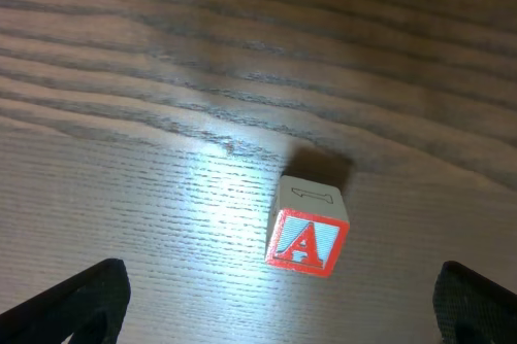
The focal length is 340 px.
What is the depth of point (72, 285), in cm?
7.4
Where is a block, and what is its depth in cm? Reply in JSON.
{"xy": [309, 218], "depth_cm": 13.4}
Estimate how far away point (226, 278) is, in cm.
18.6
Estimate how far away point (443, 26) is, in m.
0.133
